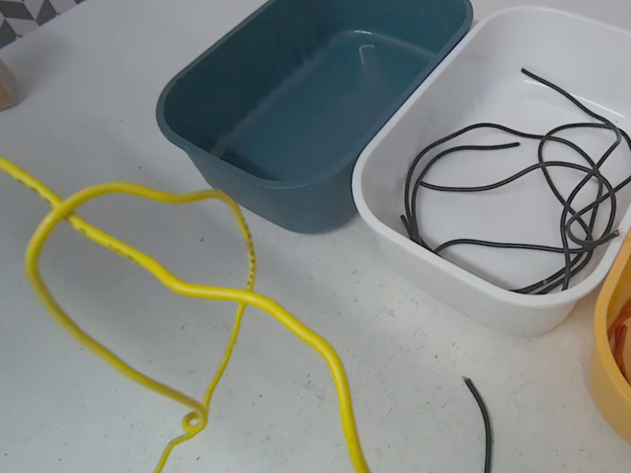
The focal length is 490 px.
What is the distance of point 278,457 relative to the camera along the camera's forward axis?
0.988 feet

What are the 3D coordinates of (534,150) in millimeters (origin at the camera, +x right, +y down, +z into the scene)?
(186, -68, 387)

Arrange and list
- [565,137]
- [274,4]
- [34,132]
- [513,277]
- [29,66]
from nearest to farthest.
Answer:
[513,277] < [565,137] < [274,4] < [34,132] < [29,66]

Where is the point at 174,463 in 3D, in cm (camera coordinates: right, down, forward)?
(-8.2, 13.1, 31.6)

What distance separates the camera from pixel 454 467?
27.0 centimetres

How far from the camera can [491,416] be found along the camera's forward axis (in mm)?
280

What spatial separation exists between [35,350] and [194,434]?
5.61 inches

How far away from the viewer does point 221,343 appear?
35.2 centimetres

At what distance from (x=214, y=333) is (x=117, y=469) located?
3.68 inches

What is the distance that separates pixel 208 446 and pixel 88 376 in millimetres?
104

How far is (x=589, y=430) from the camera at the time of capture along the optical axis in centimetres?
26.0

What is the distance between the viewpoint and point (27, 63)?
60.6cm

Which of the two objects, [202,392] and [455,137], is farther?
[455,137]

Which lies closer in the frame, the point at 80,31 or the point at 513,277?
the point at 513,277

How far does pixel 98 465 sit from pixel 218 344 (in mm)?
95

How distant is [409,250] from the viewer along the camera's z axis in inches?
11.13

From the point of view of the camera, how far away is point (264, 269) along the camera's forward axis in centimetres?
38.0
